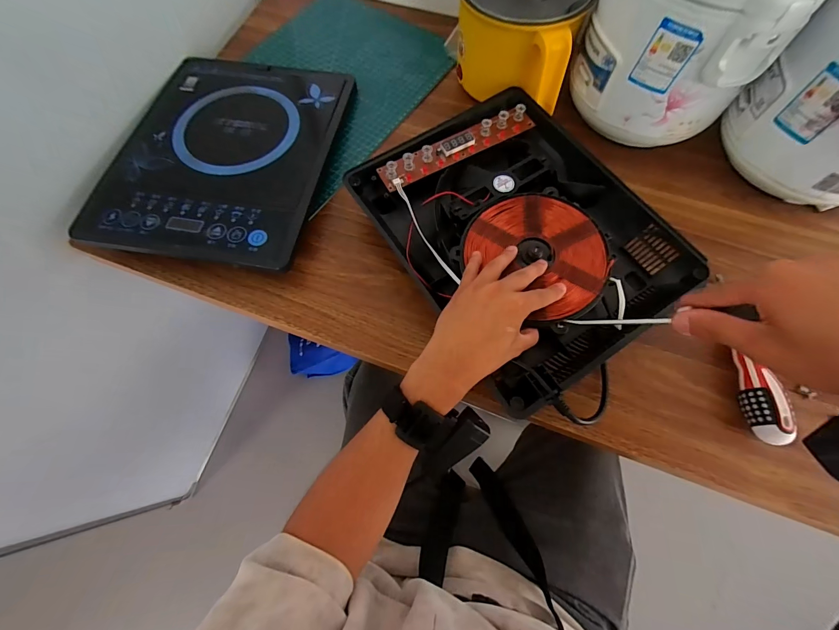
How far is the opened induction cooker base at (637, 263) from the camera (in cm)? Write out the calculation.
Opposite edges: (428, 129), (601, 369)
Actual size ~ 34.8 cm
Size in pixels = sqrt((601 - 428)**2 + (369 - 129)**2) = 296 px
Focal length ~ 350 px
Depth = focal length * actual size / size in pixels = 350 * 34.8 / 296 = 41.1 cm
